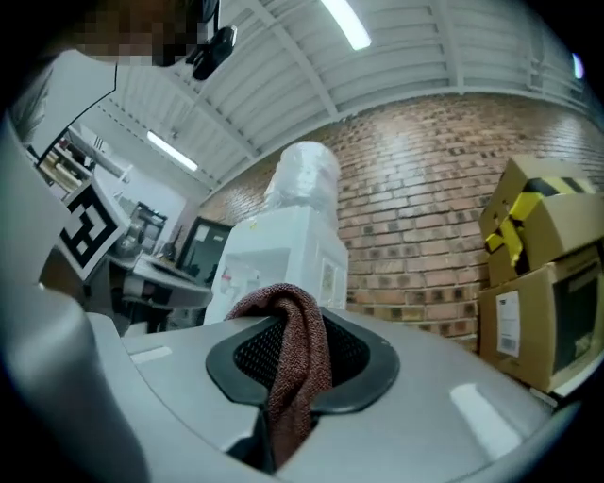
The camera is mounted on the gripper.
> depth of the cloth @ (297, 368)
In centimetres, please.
About 6.6 centimetres.
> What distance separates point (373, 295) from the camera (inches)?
It's about 19.8 inches away.
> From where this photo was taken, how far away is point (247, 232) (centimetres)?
35.9 centimetres or so.
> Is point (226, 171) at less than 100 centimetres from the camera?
no
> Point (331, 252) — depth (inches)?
Point (331, 252) sits about 13.8 inches away.
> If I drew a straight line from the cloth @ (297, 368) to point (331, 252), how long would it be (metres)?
roughly 0.297 metres
